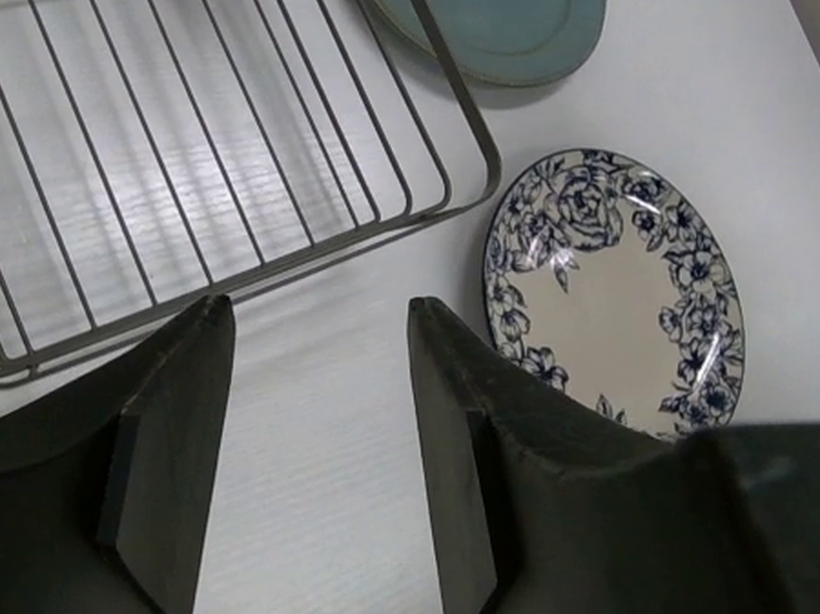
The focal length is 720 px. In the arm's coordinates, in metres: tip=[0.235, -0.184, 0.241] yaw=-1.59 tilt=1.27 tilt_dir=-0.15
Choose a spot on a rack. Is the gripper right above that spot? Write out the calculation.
Rack: pixel (108, 124)
Going straight down, the gripper lands at: (155, 415)
Offset right in the picture ≈ -0.039 m
Offset up in the picture ≈ 0.149 m
Picture right, in the arm's axes = (cos(yaw), sin(yaw)) = (cos(-1.59), sin(-1.59)) = (-0.019, -1.000)
Picture up, in the arm's axes = (-sin(yaw), cos(yaw)) = (1.000, -0.019)
Move = offset right × picture right + offset up × picture up = -0.039 × (-0.019, -1.000) + 0.149 × (1.000, -0.019) = (0.150, 0.036) m
Goal = tip + move = (0.235, -0.184) + (0.150, 0.036) = (0.385, -0.148) m
Length of the move = √(0.150² + 0.036²) = 0.154 m
Lined up (within 0.02 m)? 0.154 ≥ 0.02, so no
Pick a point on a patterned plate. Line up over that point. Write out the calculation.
Patterned plate: pixel (609, 288)
Going straight down, the gripper lands at: (155, 415)
Offset right in the picture ≈ 0.288 m
Offset up in the picture ≈ 0.091 m
Picture right, in the arm's axes = (cos(yaw), sin(yaw)) = (cos(-1.59), sin(-1.59)) = (-0.019, -1.000)
Picture up, in the arm's axes = (-sin(yaw), cos(yaw)) = (1.000, -0.019)
Move = offset right × picture right + offset up × picture up = 0.288 × (-0.019, -1.000) + 0.091 × (1.000, -0.019) = (0.086, -0.290) m
Goal = tip + move = (0.235, -0.184) + (0.086, -0.290) = (0.321, -0.474) m
Length of the move = √(0.086² + (-0.290)²) = 0.302 m
Lined up before moving (within 0.02 m)? 0.302 ≥ 0.02, so no
